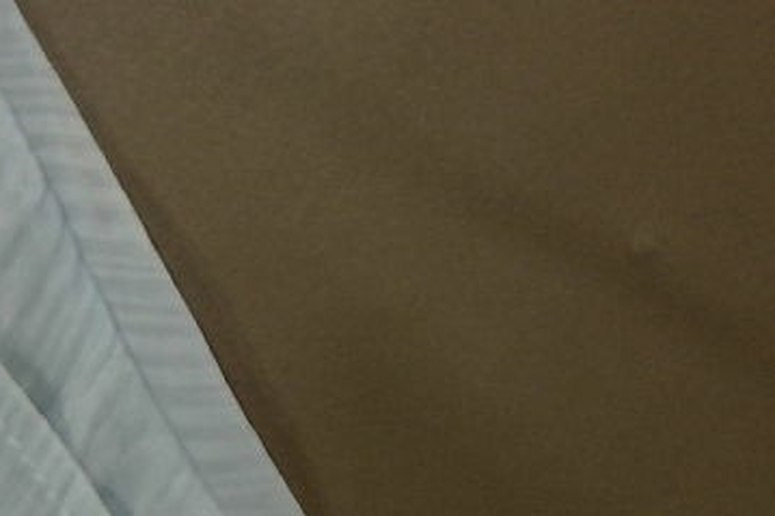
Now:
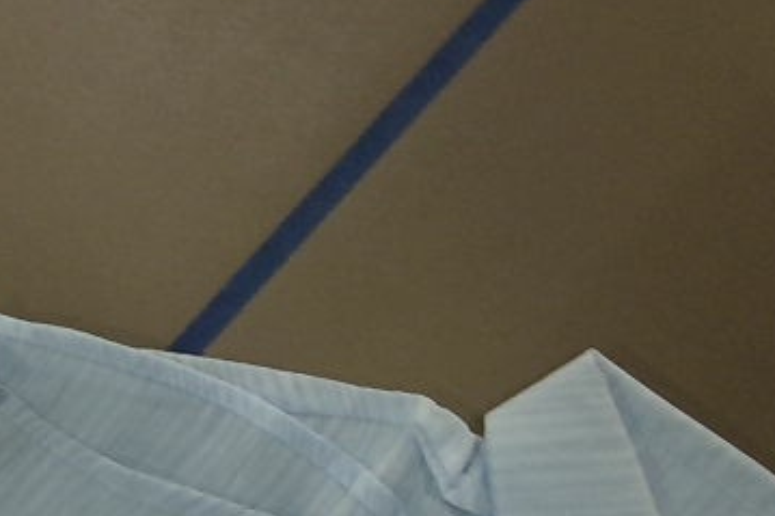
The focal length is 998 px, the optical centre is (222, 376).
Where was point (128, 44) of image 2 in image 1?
out of view
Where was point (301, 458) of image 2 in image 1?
out of view
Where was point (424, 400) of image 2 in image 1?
out of view
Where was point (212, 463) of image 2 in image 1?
out of view
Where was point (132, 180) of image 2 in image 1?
out of view
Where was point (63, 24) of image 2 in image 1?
out of view
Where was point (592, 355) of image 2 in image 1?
out of view
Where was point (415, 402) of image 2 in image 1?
out of view
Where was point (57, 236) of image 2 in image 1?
out of view
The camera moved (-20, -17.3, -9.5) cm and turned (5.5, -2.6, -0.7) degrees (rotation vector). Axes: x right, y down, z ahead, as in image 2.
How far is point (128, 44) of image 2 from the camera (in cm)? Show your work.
In image 1: out of view, so can't triangulate
Depth ≈ 34.2 cm
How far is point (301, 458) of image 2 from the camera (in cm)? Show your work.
In image 1: out of view, so can't triangulate
Depth ≈ 31.5 cm
